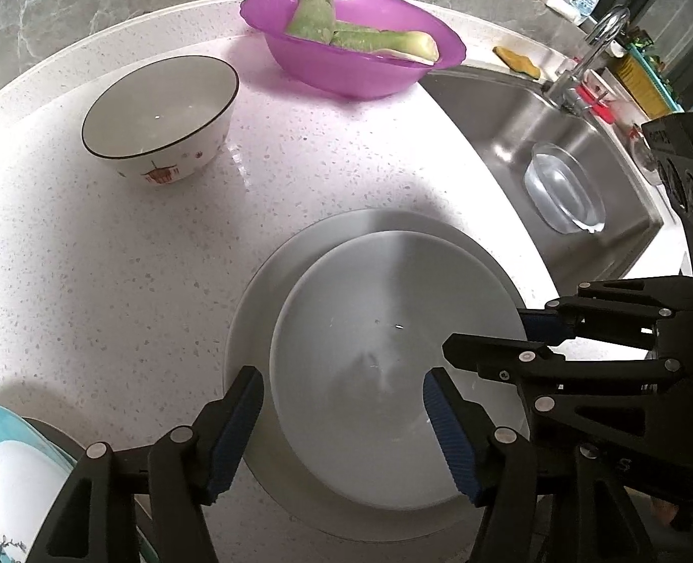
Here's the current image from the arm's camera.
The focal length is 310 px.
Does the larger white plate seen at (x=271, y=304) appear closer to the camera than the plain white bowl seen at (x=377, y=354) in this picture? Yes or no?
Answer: Yes
